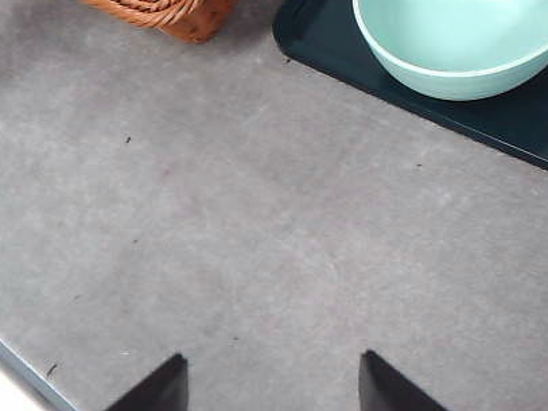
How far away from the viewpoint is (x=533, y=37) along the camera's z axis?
34.9 cm

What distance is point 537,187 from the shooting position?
32.6 cm

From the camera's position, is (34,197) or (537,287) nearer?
(537,287)

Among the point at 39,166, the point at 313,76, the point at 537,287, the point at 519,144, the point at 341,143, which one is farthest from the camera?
the point at 39,166

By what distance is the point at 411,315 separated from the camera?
31.7 cm

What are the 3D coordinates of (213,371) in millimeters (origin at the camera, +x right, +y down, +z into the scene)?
(-34, 92, 334)

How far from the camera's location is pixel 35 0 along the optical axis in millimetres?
506

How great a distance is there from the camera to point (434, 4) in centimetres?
38.1

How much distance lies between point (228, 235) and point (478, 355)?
15.6 cm

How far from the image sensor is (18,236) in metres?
0.413

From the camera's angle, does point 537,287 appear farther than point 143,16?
No

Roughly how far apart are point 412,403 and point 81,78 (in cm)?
41.5

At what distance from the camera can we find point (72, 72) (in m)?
0.461

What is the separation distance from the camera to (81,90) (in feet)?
1.478

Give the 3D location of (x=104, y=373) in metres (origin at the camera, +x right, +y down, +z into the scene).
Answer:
(-0.099, 0.099, 0.352)

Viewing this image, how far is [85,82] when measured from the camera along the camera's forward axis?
17.83 inches

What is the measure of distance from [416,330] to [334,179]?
101 mm

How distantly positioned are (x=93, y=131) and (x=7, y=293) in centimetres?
12.5

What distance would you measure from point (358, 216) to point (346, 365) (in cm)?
8.5

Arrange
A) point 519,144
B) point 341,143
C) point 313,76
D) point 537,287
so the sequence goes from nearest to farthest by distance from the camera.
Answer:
point 537,287, point 519,144, point 341,143, point 313,76

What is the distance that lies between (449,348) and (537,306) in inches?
1.89

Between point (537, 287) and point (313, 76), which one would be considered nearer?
point (537, 287)

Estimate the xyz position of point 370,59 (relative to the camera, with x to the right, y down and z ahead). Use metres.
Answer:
(0.061, -0.092, 0.387)
